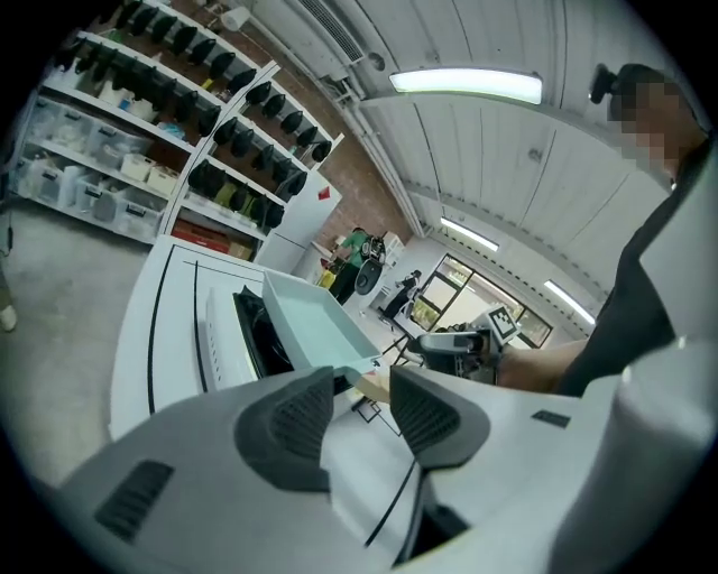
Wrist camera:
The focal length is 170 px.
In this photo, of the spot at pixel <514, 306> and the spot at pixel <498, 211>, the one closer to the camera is the spot at pixel <498, 211>.
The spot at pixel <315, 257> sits 242 centimeters from the camera.
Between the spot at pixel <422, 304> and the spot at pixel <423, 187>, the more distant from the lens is the spot at pixel <422, 304>.
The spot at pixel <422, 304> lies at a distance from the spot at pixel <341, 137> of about 396 centimeters.
